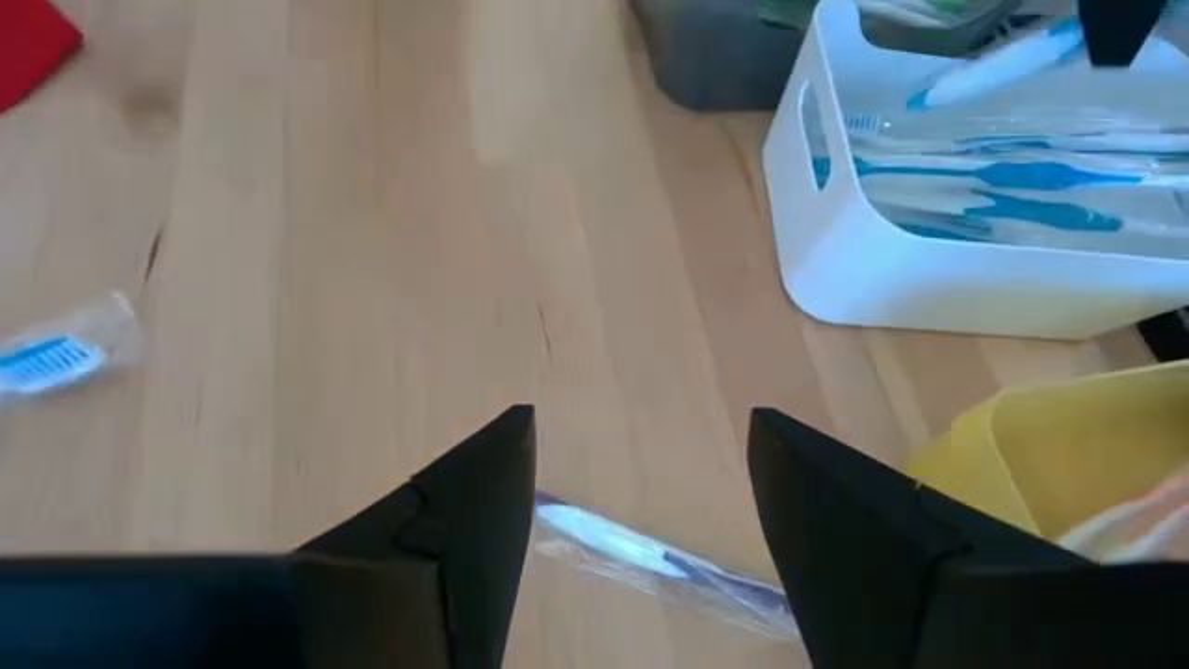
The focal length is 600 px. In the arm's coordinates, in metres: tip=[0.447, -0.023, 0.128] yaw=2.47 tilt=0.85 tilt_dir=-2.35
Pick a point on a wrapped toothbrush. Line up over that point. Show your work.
Wrapped toothbrush: pixel (640, 554)
Spot straight below the gripper: (578, 546)
Gap right in the image: about 0.024 m
Gap up in the image: about -0.003 m
Image right, in the arm's axes = (cos(yaw), sin(yaw)) = (cos(2.47), sin(2.47)) = (-0.783, 0.622)
Image up, in the arm's axes = (-sin(yaw), cos(yaw)) = (-0.622, -0.783)
Move = gap right * image right + gap up * image up = 0.024 * (-0.783, 0.622) + (-0.003) * (-0.622, -0.783) = (-0.017, 0.017) m
Target = tip + move = (0.447, -0.023) + (-0.017, 0.017) = (0.430, -0.006) m
Distance to move = sqrt((-0.017)^2 + 0.017^2) = 0.024 m
Lined up already (within 0.02 m)? 0.024 >= 0.02, so no
